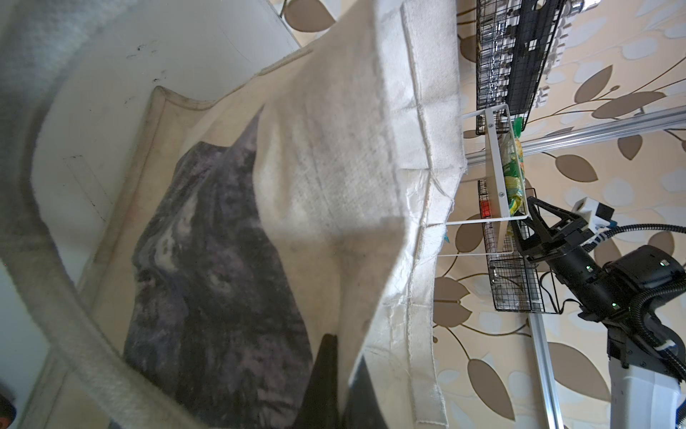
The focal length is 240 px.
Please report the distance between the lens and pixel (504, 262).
68.8 cm
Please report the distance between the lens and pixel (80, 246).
19.5 cm
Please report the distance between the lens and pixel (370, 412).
6.1 cm
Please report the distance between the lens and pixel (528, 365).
66.6 cm
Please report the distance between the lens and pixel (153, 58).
26.1 cm
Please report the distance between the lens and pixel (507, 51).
36.4 cm
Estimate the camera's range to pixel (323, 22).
49.5 cm
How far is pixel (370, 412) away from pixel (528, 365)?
86.6 cm
